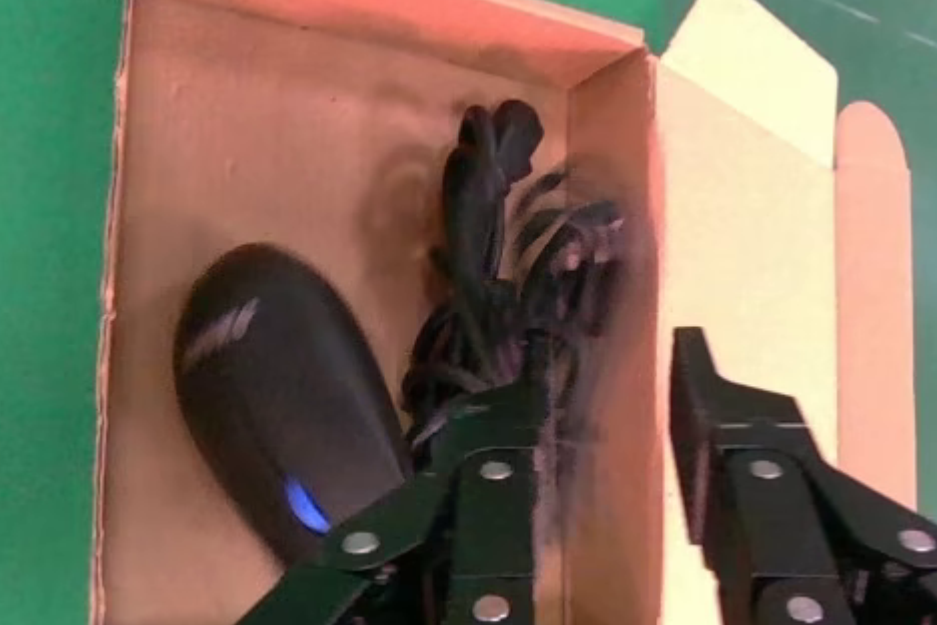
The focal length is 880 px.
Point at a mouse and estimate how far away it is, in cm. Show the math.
Location: (287, 405)
Edge pixels: (201, 452), (367, 340)
Span in pixels = √((367 - 201)² + (452 - 340)²) = 200 px
Actual span ≈ 5.8 cm
Depth = focal length · actual span / span in pixels = 880 · 5.8 / 200 = 25.5 cm
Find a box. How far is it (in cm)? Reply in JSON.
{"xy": [309, 55], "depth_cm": 30.5}
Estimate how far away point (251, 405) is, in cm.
24.4
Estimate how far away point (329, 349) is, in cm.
25.2
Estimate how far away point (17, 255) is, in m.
0.26
